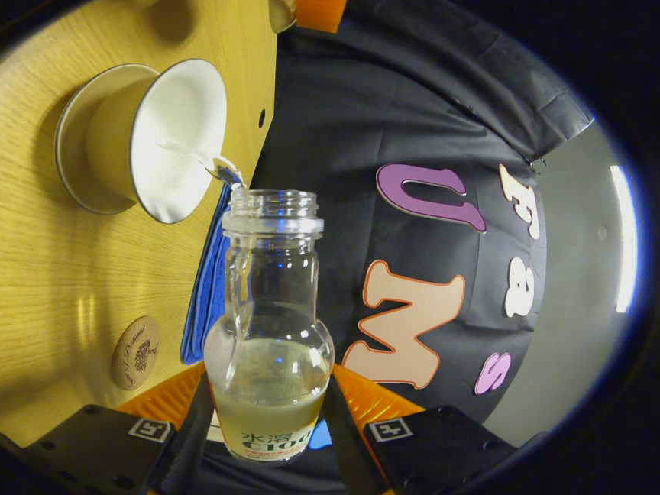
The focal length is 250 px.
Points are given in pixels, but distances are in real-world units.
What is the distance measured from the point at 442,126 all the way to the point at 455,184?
310 millimetres

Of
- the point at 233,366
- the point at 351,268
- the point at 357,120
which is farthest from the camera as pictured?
the point at 357,120

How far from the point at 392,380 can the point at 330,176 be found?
0.656 meters

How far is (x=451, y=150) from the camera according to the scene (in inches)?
31.04

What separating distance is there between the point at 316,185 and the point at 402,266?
33.5 cm

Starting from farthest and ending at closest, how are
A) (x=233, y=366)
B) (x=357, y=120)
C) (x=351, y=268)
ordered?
1. (x=357, y=120)
2. (x=351, y=268)
3. (x=233, y=366)

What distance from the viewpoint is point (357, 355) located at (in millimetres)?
556

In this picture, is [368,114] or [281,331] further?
[368,114]

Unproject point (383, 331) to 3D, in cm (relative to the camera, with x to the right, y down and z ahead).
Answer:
(14.7, 23.8, 58.2)

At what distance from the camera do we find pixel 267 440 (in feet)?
0.252

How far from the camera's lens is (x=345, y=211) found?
64.0 cm

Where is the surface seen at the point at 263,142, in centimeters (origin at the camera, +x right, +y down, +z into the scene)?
(-18.0, -36.0, 65.2)

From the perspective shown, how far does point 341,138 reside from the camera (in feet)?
2.294

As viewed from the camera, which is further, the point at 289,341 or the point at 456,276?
the point at 456,276

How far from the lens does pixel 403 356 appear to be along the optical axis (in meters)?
0.579

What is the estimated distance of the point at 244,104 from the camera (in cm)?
40.0

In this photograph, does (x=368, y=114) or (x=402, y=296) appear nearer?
(x=402, y=296)

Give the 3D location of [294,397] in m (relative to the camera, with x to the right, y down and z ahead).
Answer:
(-0.010, 0.065, 0.077)

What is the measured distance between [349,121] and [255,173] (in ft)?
1.270

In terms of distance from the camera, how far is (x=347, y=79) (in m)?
0.787

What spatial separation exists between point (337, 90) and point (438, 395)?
122.8 cm

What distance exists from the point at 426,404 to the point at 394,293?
0.430 meters

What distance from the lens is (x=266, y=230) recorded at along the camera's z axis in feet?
0.251
